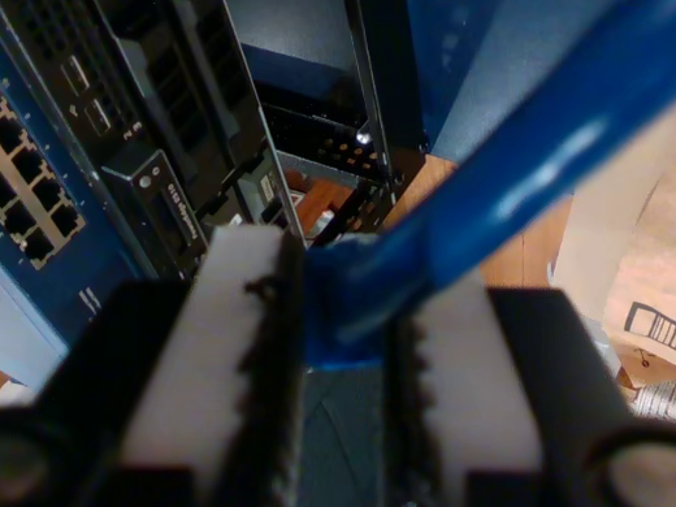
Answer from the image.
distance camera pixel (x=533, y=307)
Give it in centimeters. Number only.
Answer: 8.9
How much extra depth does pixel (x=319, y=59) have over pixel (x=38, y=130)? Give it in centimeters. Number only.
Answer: 25.0
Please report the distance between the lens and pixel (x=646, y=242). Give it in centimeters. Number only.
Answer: 39.6
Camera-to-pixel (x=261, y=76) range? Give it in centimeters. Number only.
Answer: 57.5
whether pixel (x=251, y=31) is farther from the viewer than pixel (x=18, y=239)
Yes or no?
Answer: yes
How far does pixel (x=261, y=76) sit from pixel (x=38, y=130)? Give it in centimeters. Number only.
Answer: 31.4
